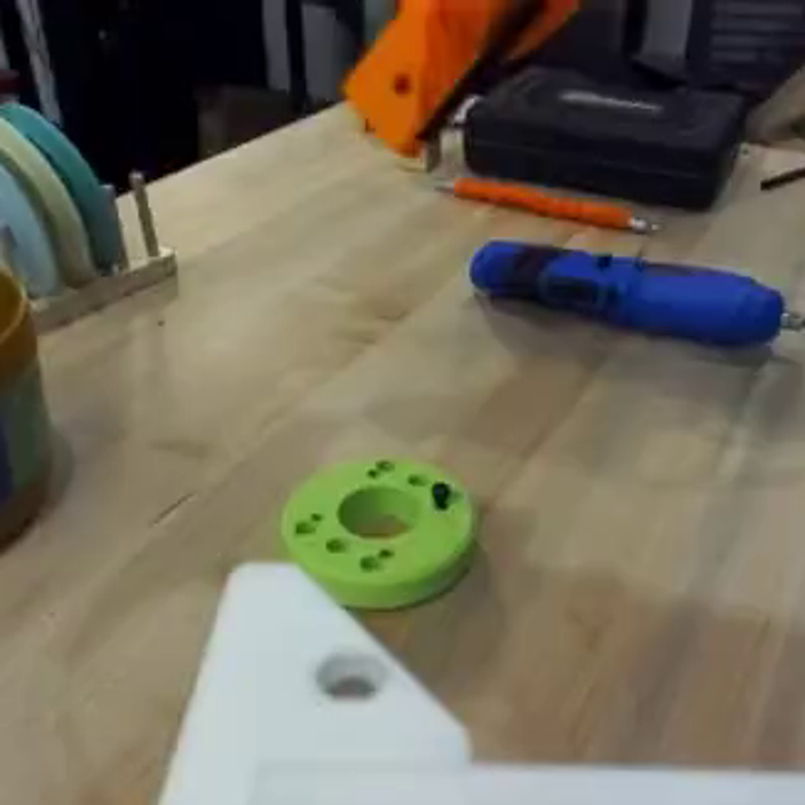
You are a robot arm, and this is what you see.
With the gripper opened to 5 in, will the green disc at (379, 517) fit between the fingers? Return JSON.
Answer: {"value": true}
